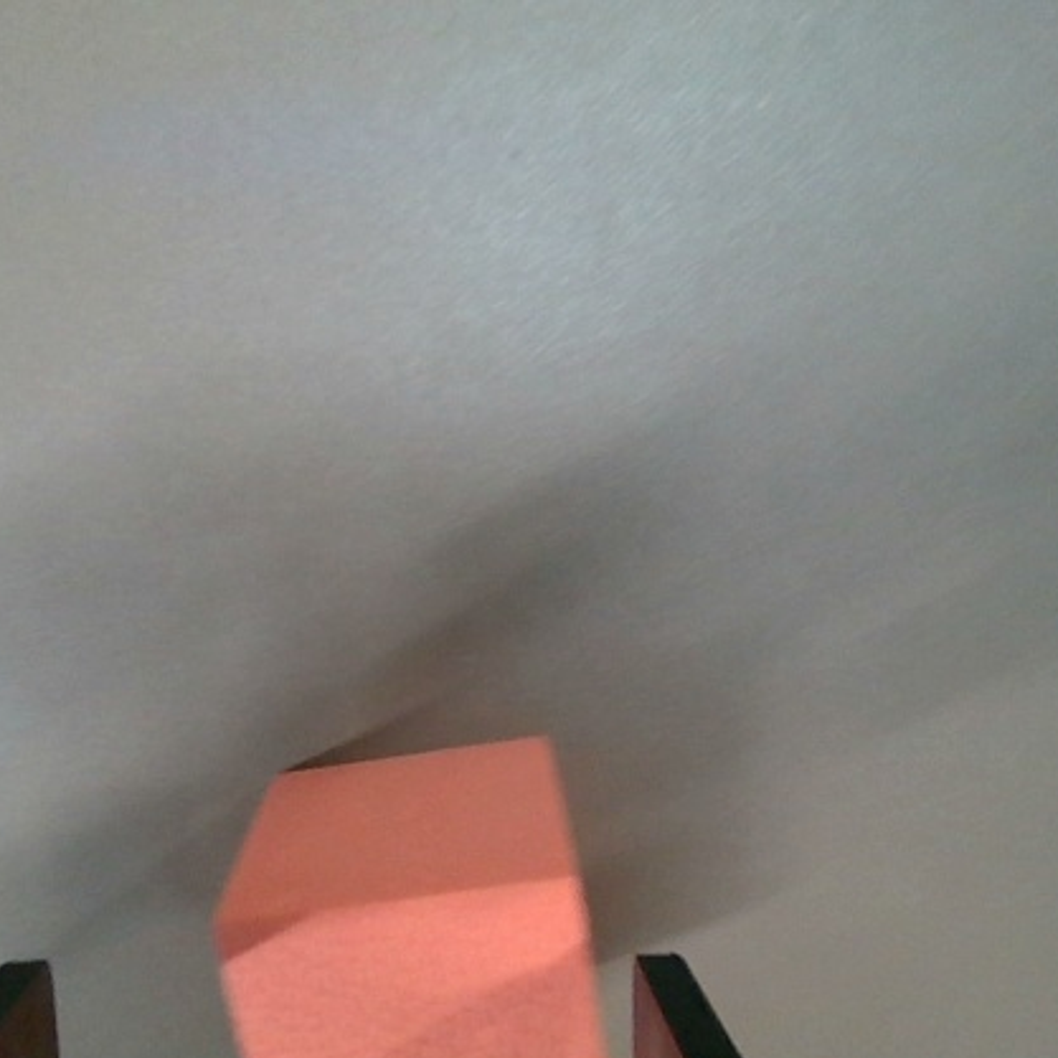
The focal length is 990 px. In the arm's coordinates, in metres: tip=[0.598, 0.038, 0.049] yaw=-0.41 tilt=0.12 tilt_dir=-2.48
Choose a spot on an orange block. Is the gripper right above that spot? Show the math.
Orange block: at (402, 937)
Spot straight below the gripper: (347, 970)
Error right in the image ≈ 0.010 m
Error up in the image ≈ 0.011 m
Image right, in the arm's axes = (cos(yaw), sin(yaw)) = (cos(-0.41), sin(-0.41)) = (0.917, -0.399)
Image up, in the arm's axes = (-sin(yaw), cos(yaw)) = (0.399, 0.917)
Move = error right * image right + error up * image up = 0.010 * (0.917, -0.399) + 0.011 * (0.399, 0.917) = (0.014, 0.006) m
Goal = tip + move = (0.598, 0.038) + (0.014, 0.006) = (0.612, 0.044) m
Distance to move = sqrt(0.014^2 + 0.006^2) = 0.015 m
Lined up (within 0.02 m)? 0.015 < 0.02, so yes
